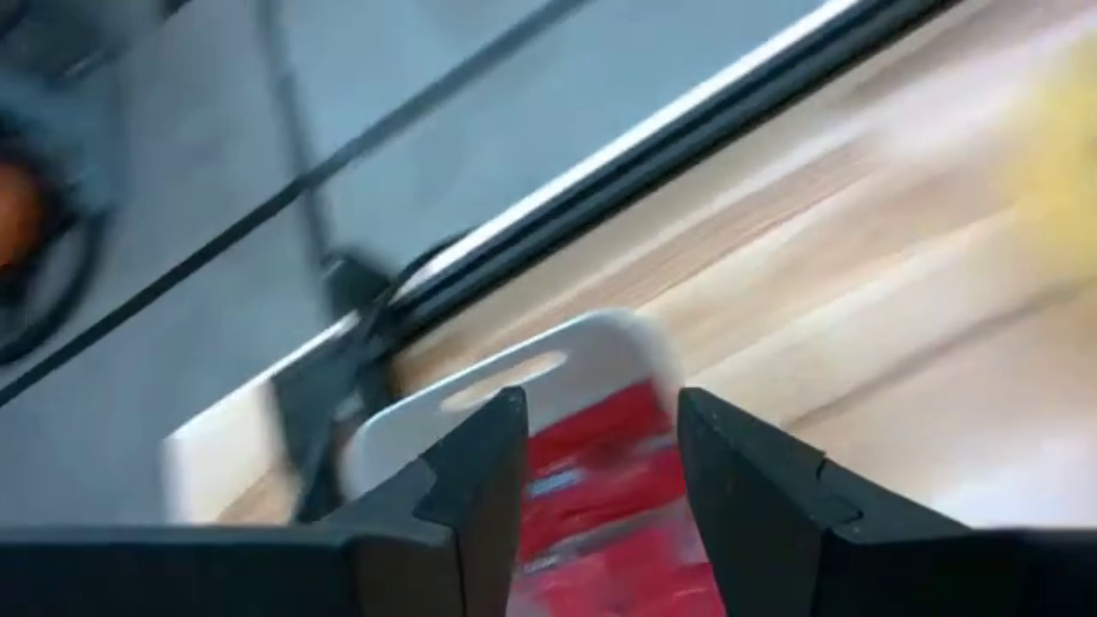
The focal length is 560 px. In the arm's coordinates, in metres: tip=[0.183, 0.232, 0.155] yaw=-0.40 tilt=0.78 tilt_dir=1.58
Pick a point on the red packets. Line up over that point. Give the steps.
Red packets: at (604, 489)
Spot straight below the gripper: (708, 470)
Offset right in the image ≈ -0.048 m
Offset up in the image ≈ -0.007 m
Image right, in the arm's axes = (cos(yaw), sin(yaw)) = (cos(-0.40), sin(-0.40)) = (0.921, -0.389)
Image up, in the arm's axes = (-sin(yaw), cos(yaw)) = (0.389, 0.921)
Move = offset right × image right + offset up × image up = -0.048 × (0.921, -0.389) + (-0.007) × (0.389, 0.921) = (-0.047, 0.012) m
Target = tip + move = (0.183, 0.232) + (-0.047, 0.012) = (0.136, 0.244) m
Distance to move = √((-0.047)² + 0.012²) = 0.049 m
Lined up before moving (within 0.02 m)? 0.049 ≥ 0.02, so no
